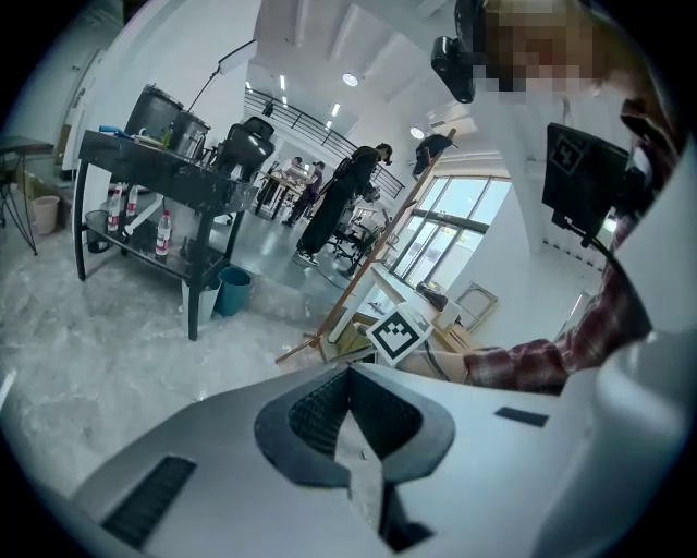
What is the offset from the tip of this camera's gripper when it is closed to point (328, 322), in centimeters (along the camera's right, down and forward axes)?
(-12.6, 20.4, 89.9)

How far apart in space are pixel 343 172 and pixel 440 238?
158.18 inches

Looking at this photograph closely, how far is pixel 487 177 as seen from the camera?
3491 millimetres

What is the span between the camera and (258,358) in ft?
2.94

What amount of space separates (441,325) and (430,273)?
4.20m

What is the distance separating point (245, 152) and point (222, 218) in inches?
30.75

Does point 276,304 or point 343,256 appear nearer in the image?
point 276,304

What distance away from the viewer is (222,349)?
0.79m

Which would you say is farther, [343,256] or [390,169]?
[390,169]

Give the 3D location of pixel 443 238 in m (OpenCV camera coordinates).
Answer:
(2.866, -1.277, 4.396)

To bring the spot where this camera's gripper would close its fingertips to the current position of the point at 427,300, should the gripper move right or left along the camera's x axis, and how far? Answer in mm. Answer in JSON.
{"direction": "right", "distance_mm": 726}

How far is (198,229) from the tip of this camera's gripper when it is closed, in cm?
73.5

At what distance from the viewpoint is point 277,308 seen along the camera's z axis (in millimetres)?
1283

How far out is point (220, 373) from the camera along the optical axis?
67.0 cm

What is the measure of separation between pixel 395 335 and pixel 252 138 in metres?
2.04

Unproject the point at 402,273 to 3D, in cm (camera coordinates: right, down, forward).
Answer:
(183.9, -27.0, 531.5)

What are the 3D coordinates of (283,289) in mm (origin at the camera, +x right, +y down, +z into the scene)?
(-490, 64, 1223)

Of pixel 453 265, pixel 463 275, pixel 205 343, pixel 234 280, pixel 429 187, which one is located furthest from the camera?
pixel 429 187

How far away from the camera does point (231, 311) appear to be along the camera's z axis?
3.260 ft

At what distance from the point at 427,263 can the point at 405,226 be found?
200.0cm

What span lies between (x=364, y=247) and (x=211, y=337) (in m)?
2.61

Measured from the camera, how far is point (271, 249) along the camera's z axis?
1.68 metres

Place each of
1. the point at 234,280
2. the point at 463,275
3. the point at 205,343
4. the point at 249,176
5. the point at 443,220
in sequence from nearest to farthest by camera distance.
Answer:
the point at 205,343
the point at 234,280
the point at 249,176
the point at 463,275
the point at 443,220

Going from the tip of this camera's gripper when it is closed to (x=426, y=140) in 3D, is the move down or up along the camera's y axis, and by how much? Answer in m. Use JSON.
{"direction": "up", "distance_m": 0.825}

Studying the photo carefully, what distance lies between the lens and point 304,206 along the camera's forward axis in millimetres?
3243

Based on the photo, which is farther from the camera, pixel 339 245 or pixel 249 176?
pixel 339 245

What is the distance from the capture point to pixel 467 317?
287.0 cm
